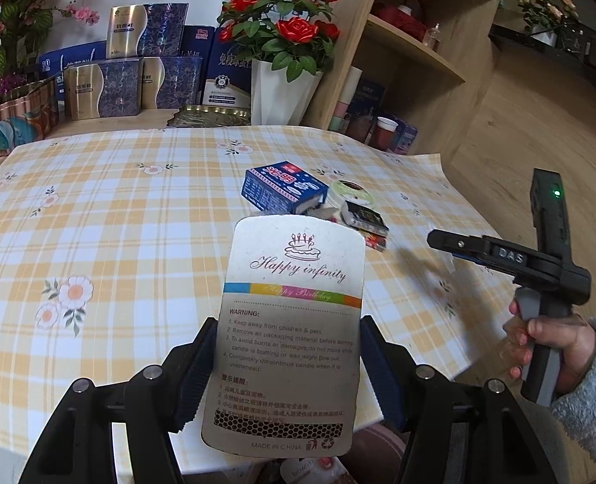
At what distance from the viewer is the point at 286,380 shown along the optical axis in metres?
0.093

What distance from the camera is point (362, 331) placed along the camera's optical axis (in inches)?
4.21

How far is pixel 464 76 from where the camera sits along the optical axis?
58.1cm

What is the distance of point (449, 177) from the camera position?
83.3cm

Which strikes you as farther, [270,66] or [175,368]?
[270,66]

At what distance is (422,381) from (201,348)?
7.6cm

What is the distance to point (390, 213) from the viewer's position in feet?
1.454

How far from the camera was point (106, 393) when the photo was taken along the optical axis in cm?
5.8

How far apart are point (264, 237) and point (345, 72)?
0.577m

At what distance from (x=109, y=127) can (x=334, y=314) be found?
0.689 m

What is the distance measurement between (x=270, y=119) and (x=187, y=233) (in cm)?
43.8

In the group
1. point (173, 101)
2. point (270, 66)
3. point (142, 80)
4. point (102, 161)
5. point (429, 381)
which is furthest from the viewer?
point (173, 101)

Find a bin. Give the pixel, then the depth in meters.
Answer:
[383, 451], 0.305 meters

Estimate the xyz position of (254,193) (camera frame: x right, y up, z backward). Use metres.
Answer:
(-0.056, 0.063, -0.338)

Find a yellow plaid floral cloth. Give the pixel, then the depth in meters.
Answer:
(97, 233), 0.231 meters

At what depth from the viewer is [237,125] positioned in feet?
2.066

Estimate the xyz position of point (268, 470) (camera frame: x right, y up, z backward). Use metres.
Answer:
(-0.046, -0.394, -0.326)

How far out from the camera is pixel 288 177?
1.140 feet
